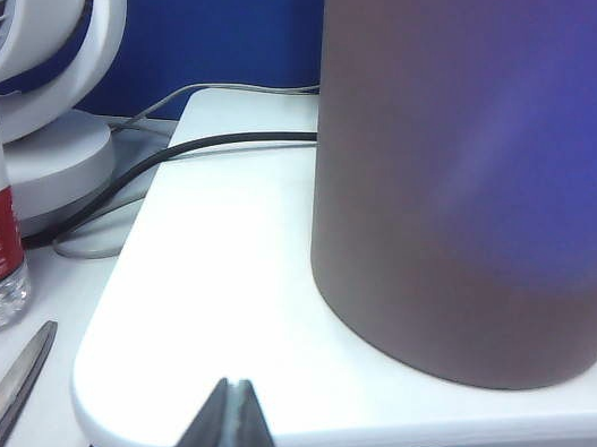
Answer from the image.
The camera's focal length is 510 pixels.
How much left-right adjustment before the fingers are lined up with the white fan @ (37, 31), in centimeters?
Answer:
To line the gripper up with the white fan @ (37, 31), it needs to move 16.0 centimeters left.
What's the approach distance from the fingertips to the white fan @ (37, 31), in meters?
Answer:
Along the tool axis, the white fan @ (37, 31) sits beyond the tool tip by 0.287 meters.
